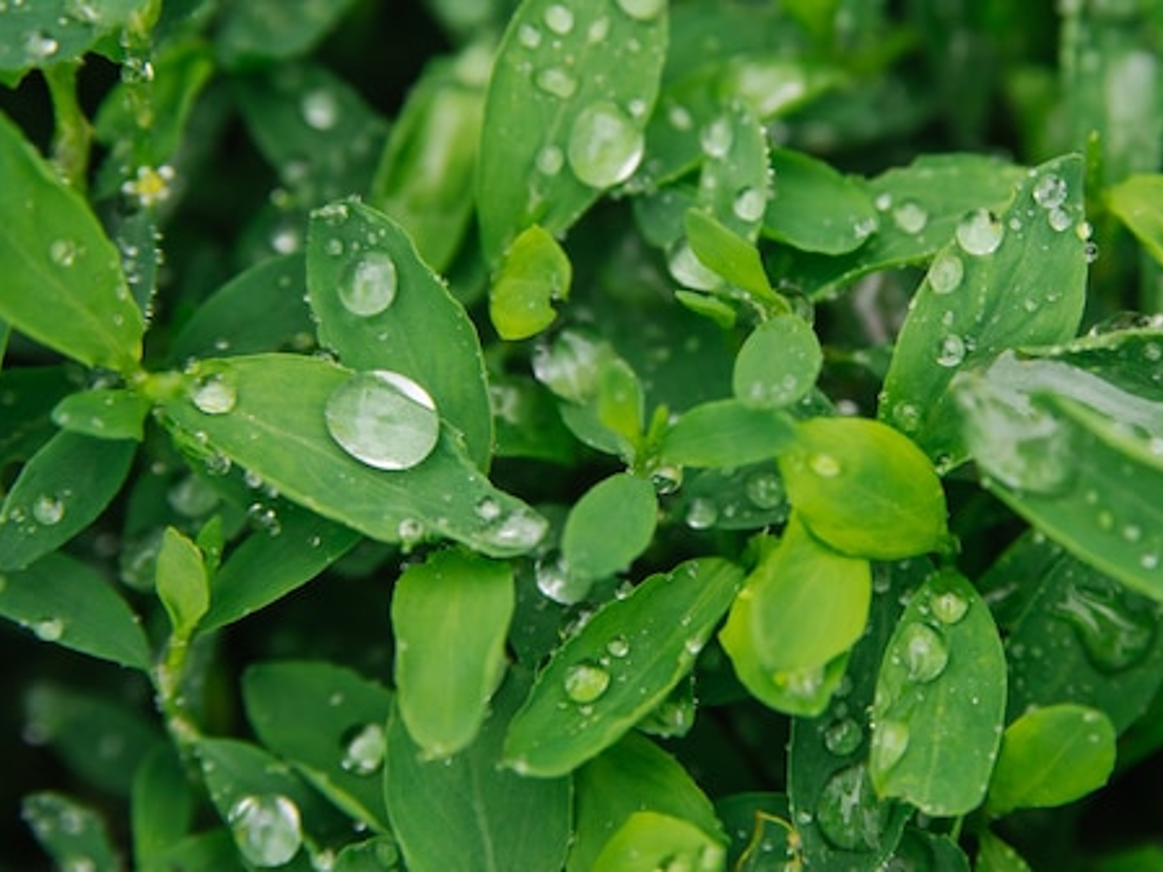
Planning a pinch grasp on the light green leaf seen at (328, 471): how wide is it (mm)? A rough figure will do. Answer in a sentence.
The true width of the light green leaf seen at (328, 471) is 7mm.
What's the camera depth reading for the small water bead seen at (382, 419) (mm)? A rough figure will do. Answer in a sentence.
The scene depth at the small water bead seen at (382, 419) is 111mm.
How long would the light green leaf seen at (328, 471) be if I held it up to a ruler (mm)? A rough figure will do. Answer in a sentence.
The length of the light green leaf seen at (328, 471) is about 19mm.
